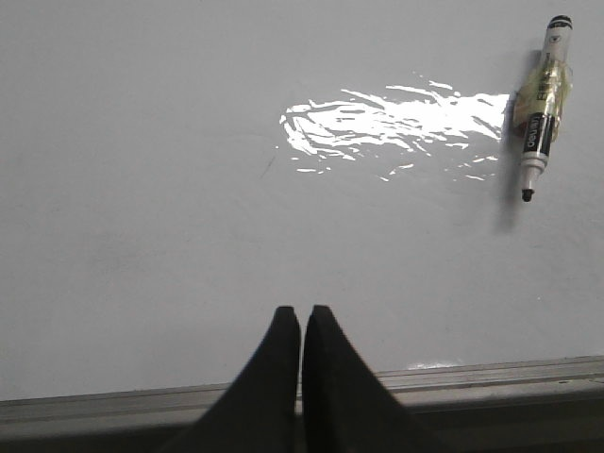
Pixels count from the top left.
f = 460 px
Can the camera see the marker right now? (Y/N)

Y

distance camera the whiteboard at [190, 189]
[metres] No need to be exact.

Approximately 0.28 m

